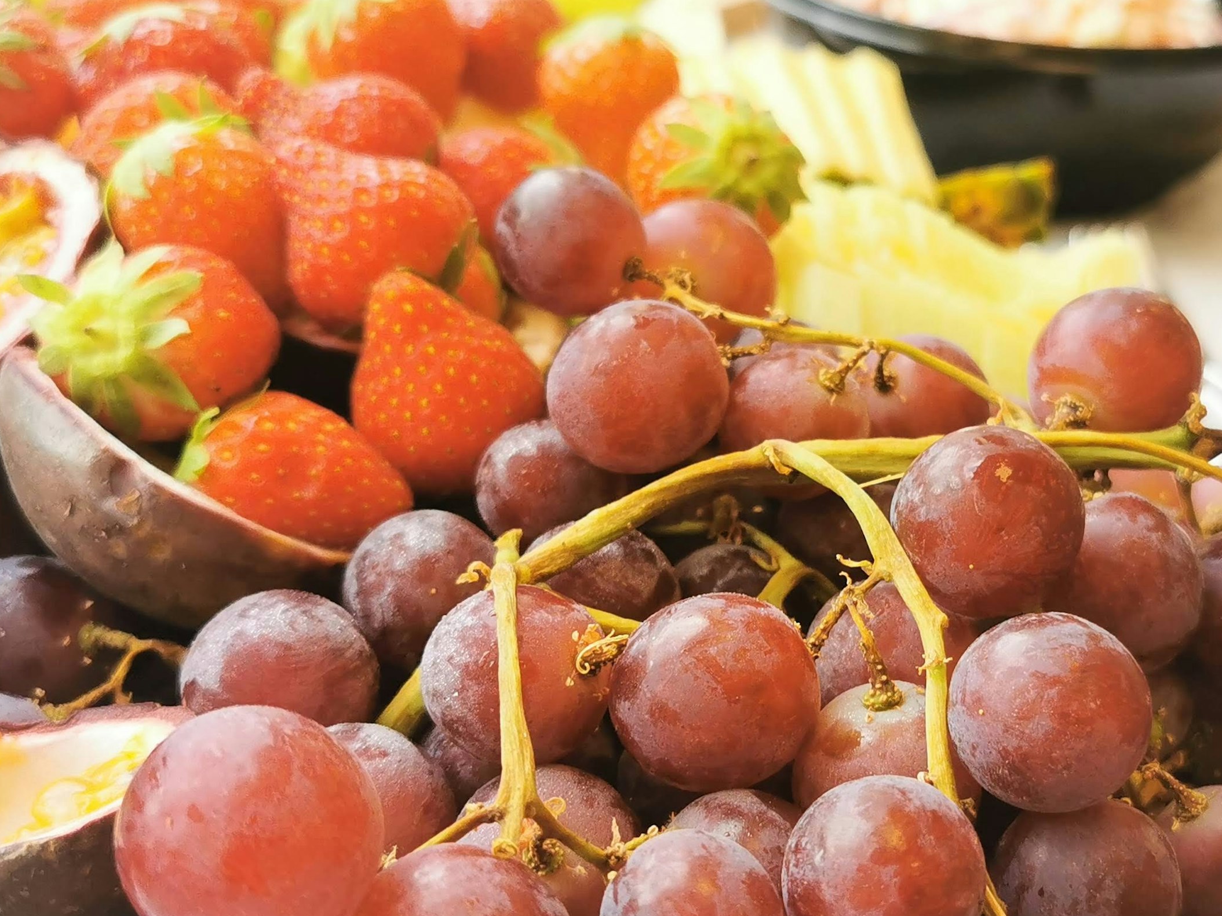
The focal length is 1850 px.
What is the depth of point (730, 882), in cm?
17.1
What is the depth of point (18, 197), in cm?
25.6
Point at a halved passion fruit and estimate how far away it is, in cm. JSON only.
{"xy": [137, 514], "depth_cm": 21.8}
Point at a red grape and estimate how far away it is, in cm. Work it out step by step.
Location: (246, 836)
Edge pixels: (124, 890), (369, 780)
Size in the image = √((369 - 124)² + (890 - 780)²) = 269 px
True size ≈ 2.4 cm
Depth = focal length · true size / size in the image = 1850 · 2.4 / 269 = 16.5 cm
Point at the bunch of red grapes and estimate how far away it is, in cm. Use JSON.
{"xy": [780, 736], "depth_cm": 18.8}
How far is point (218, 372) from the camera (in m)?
0.239
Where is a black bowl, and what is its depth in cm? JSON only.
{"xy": [1038, 82], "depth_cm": 41.0}
